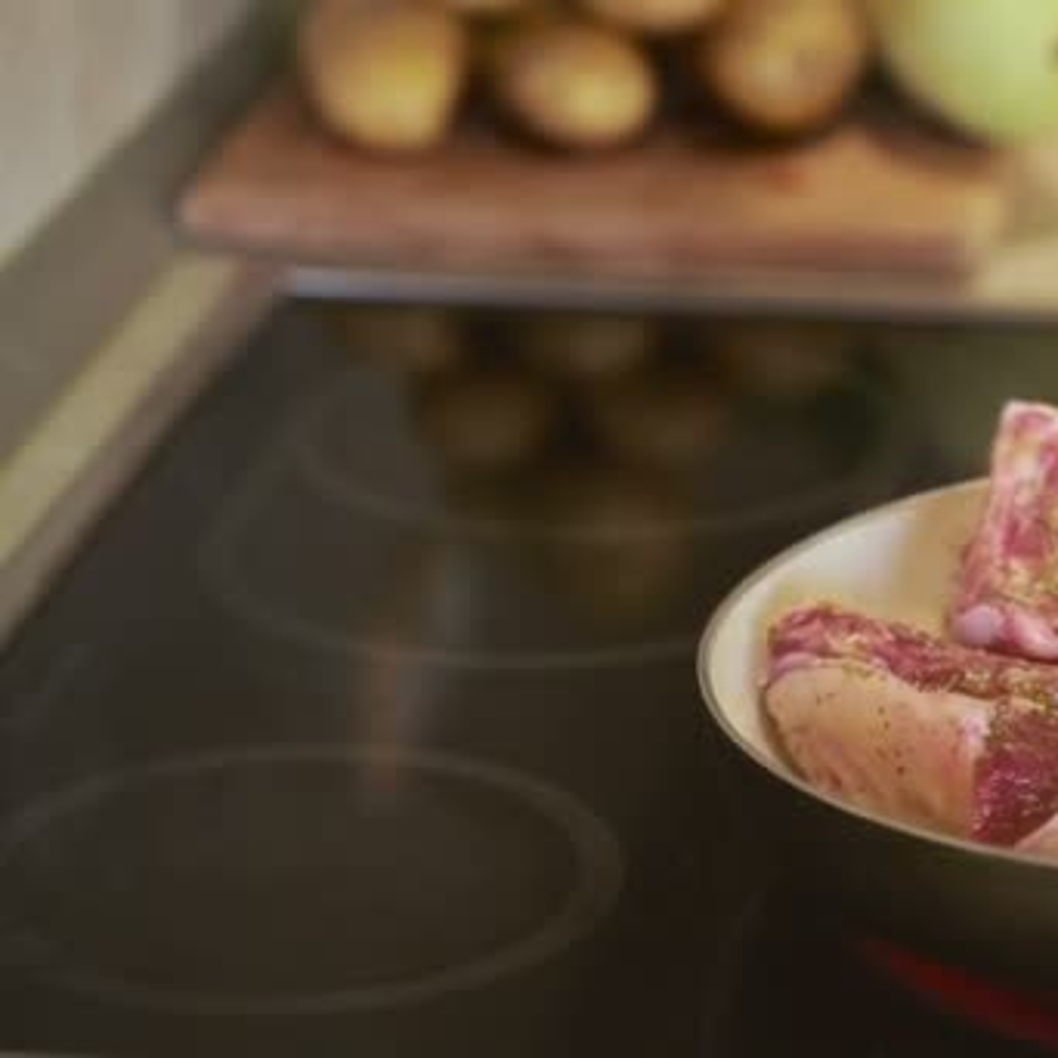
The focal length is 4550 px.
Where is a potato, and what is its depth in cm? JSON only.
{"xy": [573, 81], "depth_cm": 154.8}
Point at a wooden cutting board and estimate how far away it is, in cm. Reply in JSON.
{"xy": [601, 199], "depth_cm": 153.7}
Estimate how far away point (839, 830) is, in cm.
105.5
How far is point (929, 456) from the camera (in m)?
1.40
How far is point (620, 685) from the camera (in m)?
1.26
